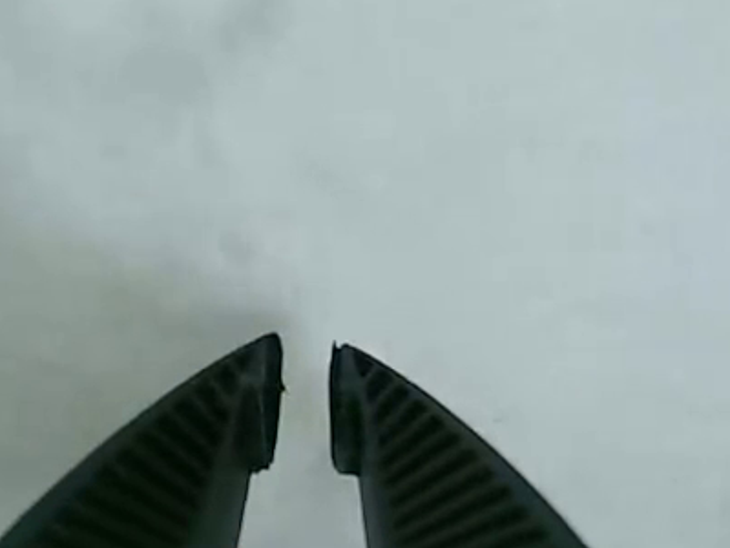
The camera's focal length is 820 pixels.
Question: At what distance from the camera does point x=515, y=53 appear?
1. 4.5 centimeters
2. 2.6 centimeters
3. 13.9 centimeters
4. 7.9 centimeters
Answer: 3.

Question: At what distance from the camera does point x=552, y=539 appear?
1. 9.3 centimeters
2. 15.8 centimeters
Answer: 1.

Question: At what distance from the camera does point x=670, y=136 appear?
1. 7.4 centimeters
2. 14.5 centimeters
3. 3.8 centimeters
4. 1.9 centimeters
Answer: 2.

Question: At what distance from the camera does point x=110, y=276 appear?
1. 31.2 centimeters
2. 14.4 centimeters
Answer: 2.

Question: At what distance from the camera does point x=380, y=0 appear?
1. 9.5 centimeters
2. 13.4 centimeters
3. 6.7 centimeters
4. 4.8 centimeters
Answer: 2.

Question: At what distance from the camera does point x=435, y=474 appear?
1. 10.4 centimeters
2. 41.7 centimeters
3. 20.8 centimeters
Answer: 1.

